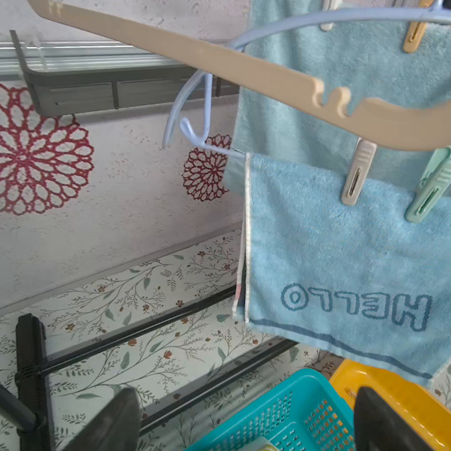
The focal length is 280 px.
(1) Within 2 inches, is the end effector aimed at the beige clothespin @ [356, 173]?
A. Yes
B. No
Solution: B
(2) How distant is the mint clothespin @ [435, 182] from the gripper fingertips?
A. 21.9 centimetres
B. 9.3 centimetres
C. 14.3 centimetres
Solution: A
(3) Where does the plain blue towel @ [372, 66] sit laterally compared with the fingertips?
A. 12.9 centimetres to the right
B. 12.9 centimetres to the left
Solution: A
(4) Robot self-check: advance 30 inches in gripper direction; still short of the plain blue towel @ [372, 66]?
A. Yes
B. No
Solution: B
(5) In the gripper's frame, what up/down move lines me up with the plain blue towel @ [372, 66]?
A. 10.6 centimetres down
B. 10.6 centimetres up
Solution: B
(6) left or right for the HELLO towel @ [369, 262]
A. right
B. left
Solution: A
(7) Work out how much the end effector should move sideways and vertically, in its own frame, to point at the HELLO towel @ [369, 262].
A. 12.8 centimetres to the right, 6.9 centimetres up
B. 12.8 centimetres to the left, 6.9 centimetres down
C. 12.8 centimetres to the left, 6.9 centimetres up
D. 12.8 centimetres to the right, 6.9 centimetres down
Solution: D
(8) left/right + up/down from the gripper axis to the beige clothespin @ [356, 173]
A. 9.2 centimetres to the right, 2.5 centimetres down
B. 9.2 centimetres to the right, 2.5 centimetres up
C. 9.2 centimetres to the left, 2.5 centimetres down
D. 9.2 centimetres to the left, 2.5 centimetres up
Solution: B
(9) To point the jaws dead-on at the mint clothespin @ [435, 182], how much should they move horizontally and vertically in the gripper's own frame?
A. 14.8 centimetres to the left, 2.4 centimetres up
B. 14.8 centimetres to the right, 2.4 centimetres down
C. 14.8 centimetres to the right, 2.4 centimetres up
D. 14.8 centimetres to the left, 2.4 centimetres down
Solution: C
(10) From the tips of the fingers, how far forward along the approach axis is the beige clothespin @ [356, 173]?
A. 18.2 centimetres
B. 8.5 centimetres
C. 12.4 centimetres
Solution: A
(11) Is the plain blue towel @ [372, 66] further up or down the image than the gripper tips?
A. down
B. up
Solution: B
